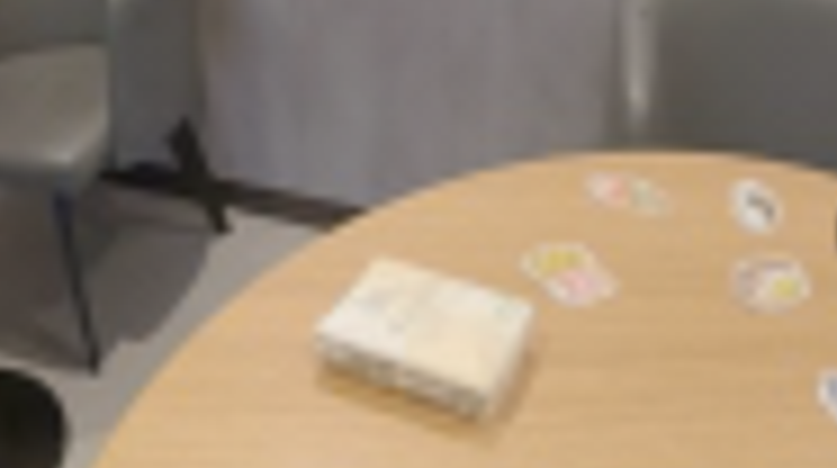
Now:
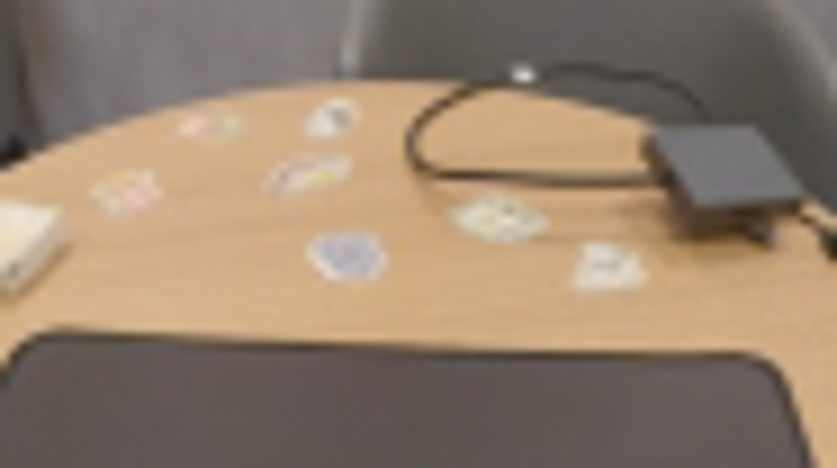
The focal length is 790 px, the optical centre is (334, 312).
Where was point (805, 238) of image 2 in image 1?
out of view
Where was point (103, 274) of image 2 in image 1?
[597, 399]
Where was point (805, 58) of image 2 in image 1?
out of view
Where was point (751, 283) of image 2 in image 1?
out of view
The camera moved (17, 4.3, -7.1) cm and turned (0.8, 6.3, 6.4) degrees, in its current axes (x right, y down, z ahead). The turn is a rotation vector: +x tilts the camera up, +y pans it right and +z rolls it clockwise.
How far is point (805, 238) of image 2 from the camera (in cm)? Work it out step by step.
In image 1: out of view, so can't triangulate
Estimated depth ≈ 34.2 cm
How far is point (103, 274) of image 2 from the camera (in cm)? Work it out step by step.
In image 1: (597, 399)
Lens distortion: too large to triangulate
Estimated depth ≈ 34.5 cm
